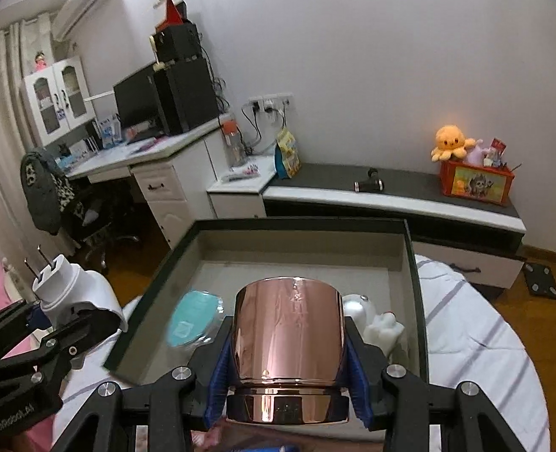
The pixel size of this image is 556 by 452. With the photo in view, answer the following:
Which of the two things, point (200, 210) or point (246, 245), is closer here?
point (246, 245)

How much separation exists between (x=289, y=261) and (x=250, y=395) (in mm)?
262

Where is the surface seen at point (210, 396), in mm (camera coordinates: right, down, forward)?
(-20, 49, 63)

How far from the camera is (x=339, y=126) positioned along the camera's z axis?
1.201 m

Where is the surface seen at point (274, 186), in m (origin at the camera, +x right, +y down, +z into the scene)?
(-0.017, -0.189, 1.224)

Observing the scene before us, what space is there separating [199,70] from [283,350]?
1407 mm

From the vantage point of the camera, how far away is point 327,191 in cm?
109.2

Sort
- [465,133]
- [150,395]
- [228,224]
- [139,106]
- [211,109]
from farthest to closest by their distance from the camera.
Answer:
1. [139,106]
2. [211,109]
3. [465,133]
4. [228,224]
5. [150,395]

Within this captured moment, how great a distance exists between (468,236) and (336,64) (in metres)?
0.941

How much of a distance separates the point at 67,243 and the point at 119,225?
853 mm

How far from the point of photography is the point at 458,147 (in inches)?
33.27

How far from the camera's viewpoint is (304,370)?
0.068 meters

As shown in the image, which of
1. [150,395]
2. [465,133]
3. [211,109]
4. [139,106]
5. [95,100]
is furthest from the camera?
[95,100]

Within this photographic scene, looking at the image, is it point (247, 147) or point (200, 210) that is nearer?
point (200, 210)

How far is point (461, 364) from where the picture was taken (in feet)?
0.567

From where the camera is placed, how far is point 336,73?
104.9 cm

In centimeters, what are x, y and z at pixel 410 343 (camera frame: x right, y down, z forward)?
(11.5, 9.9, 18.9)

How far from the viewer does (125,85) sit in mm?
1307

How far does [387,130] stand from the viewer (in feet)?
3.650

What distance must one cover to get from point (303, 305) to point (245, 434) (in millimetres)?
175

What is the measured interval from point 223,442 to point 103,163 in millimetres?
1560

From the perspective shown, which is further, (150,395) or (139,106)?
(139,106)

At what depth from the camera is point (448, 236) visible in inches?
35.14
